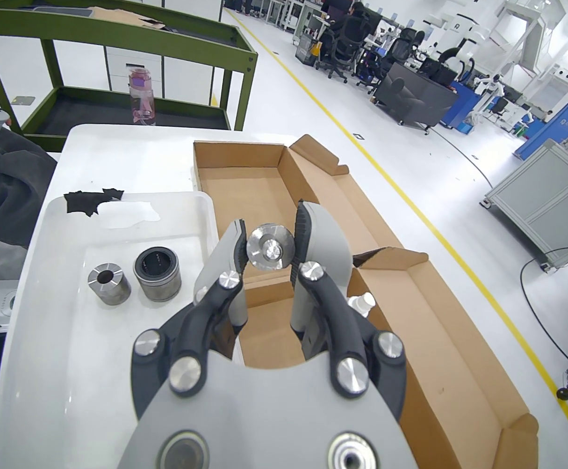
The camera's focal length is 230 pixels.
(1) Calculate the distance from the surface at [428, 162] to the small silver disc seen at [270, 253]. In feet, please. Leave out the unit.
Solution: 10.8
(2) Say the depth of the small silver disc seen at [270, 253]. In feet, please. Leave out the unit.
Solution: 0.4
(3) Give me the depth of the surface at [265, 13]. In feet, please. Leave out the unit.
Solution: 16.4
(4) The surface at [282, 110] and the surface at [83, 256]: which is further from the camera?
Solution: surface at [282, 110]
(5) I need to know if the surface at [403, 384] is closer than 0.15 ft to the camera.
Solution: No
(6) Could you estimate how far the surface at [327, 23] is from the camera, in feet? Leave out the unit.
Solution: 11.8
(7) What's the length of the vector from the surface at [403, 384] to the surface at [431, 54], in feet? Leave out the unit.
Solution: 15.0
